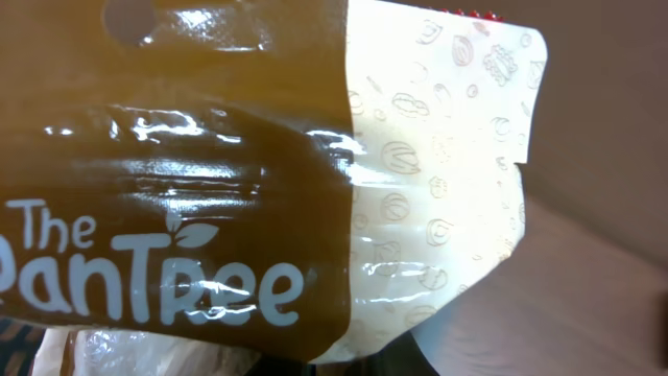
How far away does the surface at <509, 268> sit from the point where this was shot (centimetres)? Round it. Digits only. -> 52
what is distance between the surface at <554, 77> and the surface at <607, 132>
[centimetres] Round it. Digits only. -> 10
Pick the nearer of the surface at <585, 127> and the surface at <622, 231>. -> surface at <585, 127>
depth from camera for the surface at <607, 132>
[centimetres] Round it. Digits only. -> 43
I'm trying to figure out if the surface at <554, 77> or the surface at <532, 267> is closer to the camera. Which? -> surface at <554, 77>
distance camera the surface at <435, 342>
[centimetres] Round it. Digits only. -> 46
